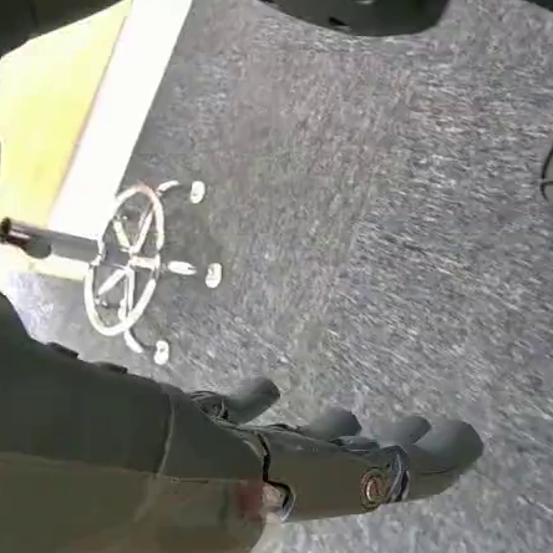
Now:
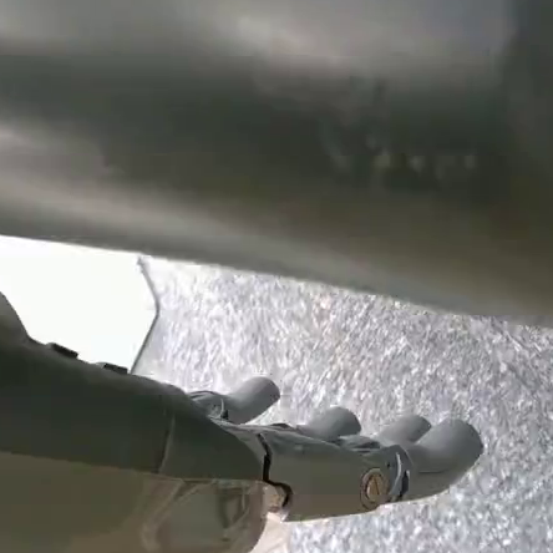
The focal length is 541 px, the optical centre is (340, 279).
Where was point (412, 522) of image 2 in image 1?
out of view
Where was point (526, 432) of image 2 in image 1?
[500, 526]
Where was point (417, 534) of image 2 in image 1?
out of view
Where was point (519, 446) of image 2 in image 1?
[499, 543]
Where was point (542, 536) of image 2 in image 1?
out of view
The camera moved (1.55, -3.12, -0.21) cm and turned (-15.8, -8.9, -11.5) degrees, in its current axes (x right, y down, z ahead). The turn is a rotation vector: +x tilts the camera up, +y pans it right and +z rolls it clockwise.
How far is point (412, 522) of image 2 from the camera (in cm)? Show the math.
Same point in image 1: out of view, so can't triangulate
Depth ≈ 70.8 cm
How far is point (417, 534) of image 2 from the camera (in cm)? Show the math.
Same point in image 1: out of view, so can't triangulate
Depth ≈ 70.1 cm
